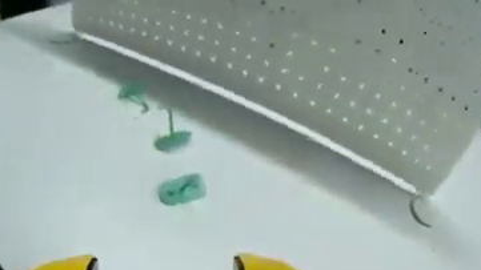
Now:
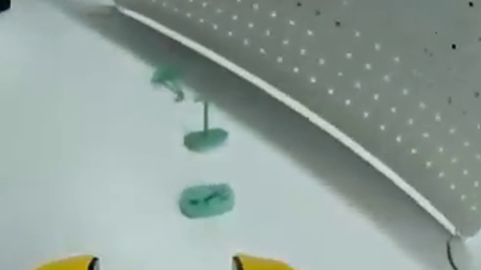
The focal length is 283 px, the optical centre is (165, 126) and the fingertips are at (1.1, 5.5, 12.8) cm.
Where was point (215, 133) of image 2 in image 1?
[180, 135]
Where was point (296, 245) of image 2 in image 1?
[267, 221]
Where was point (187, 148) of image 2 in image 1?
[156, 149]
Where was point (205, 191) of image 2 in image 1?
[179, 182]
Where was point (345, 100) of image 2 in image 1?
[293, 93]
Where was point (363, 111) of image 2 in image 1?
[309, 100]
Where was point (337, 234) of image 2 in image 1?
[303, 207]
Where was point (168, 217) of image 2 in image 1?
[147, 208]
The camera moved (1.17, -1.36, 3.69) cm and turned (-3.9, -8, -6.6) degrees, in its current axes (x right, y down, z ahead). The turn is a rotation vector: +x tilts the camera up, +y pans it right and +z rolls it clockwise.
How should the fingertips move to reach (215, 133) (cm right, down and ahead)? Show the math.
In image 1: (180, 135)
Lens distortion: small
Without the rotation = (180, 135) rotated by (3.9, 8, 6.6) degrees = (220, 120)
Disparity in y = 120 − 133 = -13 px
Pixels from centre = 120 − 126 = -6 px
Depth = (focal length × move down − pixels from centre × move ahead) / disparity = (283 × (-1.36) − (-6) × 3.69) / (-13) = (-384.88 − (-22.14)) / (-13) = -362.74 / (-13) = 27.9 cm
Right of the camera = (x − centre x) × depth / focal length = (215 − 165) × 27.9 / 283 = 4.9 cm
Down from the camera = (y − centre y) × depth / focal length = (133 − 126) × 27.9 / 283 = 0.7 cm
From the fingertips = (right, down, depth) − fingertips = (4.9, 0.7, 27.9) − (1.1, 5.5, 12.8) = (3.8, -4.8, 15.1) cm
Would the fingertips close on that exact spot? no
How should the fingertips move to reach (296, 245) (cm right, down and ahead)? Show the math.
In image 1: (267, 221)
Lens distortion: too large to triangulate
Depth ≈ 19.9 cm
Right of the camera ≈ 10.7 cm
Down from the camera ≈ 9.7 cm
From the fingertips = (right, down, depth) − fingertips = (10.7, 9.7, 19.9) − (1.1, 5.5, 12.8) = (9.6, 4.2, 7.1) cm
Would the fingertips close on that exact spot? no
